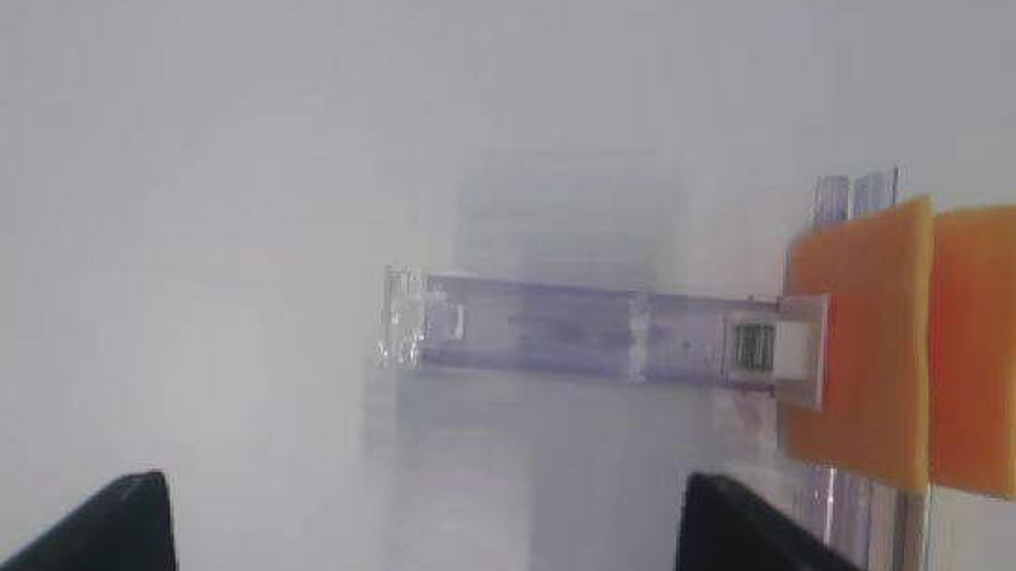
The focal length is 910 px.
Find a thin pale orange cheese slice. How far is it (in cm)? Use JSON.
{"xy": [873, 264], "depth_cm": 28.3}
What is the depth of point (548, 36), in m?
0.352
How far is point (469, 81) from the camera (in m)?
0.352
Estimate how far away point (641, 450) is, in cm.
35.2
